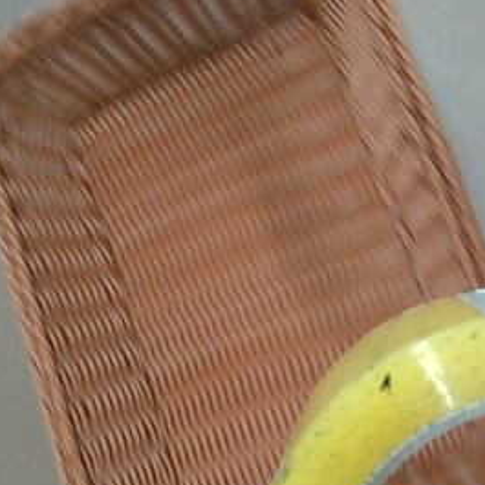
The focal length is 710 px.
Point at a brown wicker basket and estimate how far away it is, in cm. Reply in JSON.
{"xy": [216, 160], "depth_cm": 43.0}
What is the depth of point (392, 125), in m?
0.376
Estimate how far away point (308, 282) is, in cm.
41.6
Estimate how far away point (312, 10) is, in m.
0.419
